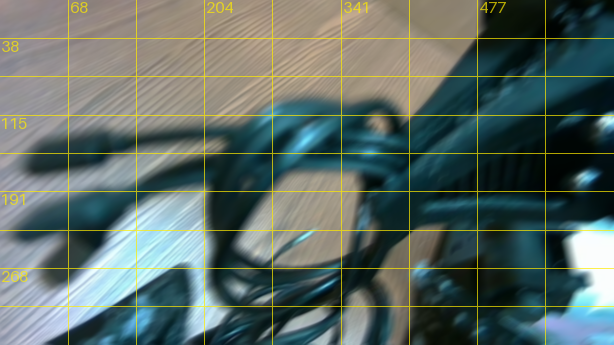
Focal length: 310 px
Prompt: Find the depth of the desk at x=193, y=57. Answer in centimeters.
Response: 47.5

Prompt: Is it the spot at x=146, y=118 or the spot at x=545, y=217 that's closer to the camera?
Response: spot at x=545, y=217

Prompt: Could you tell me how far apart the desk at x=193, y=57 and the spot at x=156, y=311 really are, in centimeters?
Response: 47.2

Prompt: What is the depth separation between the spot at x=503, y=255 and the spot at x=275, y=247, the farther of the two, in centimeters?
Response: 8.7

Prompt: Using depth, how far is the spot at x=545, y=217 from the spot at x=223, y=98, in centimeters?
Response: 42.8

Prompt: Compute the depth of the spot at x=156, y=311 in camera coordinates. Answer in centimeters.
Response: 7.7

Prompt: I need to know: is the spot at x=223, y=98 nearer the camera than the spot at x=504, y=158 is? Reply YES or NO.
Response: NO

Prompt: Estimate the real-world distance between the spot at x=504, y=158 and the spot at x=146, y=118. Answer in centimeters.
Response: 41.4

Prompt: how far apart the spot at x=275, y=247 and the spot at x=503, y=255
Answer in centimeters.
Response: 23.6

